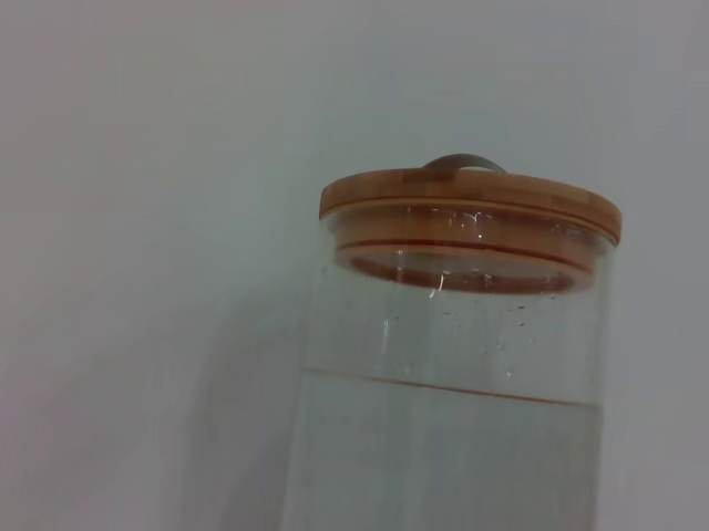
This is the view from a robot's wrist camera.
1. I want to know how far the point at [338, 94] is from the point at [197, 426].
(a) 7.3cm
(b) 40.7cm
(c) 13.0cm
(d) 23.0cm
d
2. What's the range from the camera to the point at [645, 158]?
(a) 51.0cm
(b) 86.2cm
a
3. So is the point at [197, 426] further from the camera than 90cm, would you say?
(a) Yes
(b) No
b
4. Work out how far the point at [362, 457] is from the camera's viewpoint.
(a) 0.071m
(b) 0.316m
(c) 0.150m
b
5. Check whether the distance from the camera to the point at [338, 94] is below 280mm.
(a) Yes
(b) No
b
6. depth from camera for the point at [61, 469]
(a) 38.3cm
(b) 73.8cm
a
